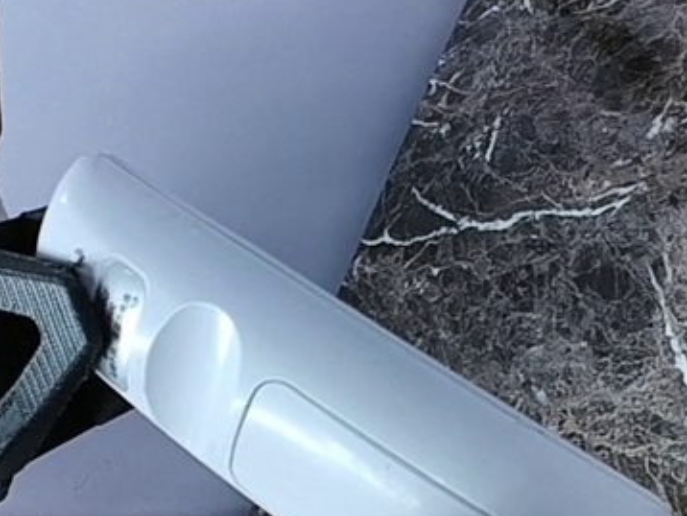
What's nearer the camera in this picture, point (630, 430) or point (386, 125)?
Point (630, 430) is in front.
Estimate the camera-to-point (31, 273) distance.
Roughly 12.5cm.
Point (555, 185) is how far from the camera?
It's roughly 39.7cm from the lens.
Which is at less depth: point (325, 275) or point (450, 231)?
Point (450, 231), by the look of it.
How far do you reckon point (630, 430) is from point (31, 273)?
That's roughly 26.8cm.
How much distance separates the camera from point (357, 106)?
About 61.6cm.
